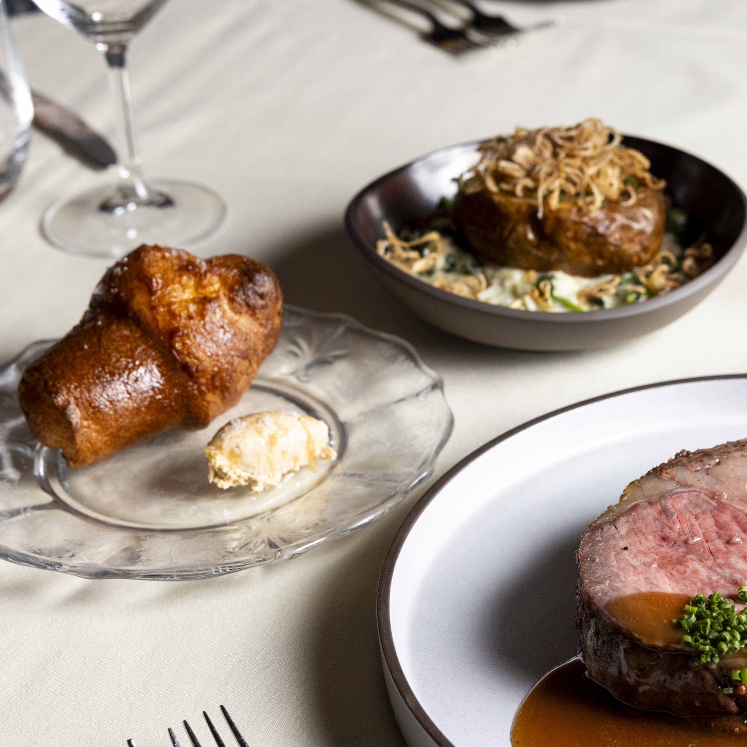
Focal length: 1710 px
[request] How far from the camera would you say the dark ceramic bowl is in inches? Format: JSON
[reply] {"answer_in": 24.2}
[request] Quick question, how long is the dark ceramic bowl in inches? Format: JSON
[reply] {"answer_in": 5.8}
